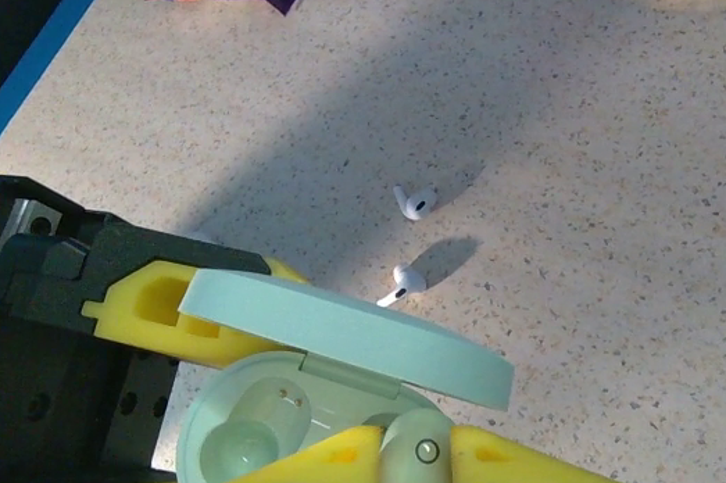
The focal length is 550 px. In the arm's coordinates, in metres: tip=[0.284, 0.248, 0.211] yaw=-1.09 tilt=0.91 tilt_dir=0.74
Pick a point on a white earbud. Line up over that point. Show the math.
White earbud: pixel (421, 203)
Where the gripper would land: (416, 455)
Gap right in the picture ≈ -0.056 m
Gap up in the picture ≈ 0.156 m
Picture right, in the arm's axes = (cos(yaw), sin(yaw)) = (cos(-1.09), sin(-1.09)) = (0.462, -0.887)
Picture up, in the arm's axes = (-sin(yaw), cos(yaw)) = (0.887, 0.462)
Move = gap right × picture right + gap up × picture up = -0.056 × (0.462, -0.887) + 0.156 × (0.887, 0.462) = (0.112, 0.122) m
New position = tip + move = (0.284, 0.248) + (0.112, 0.122) = (0.396, 0.370) m
Distance to move = √(0.112² + 0.122²) = 0.166 m
Lined up before moving (within 0.02 m)? 0.166 ≥ 0.02, so no
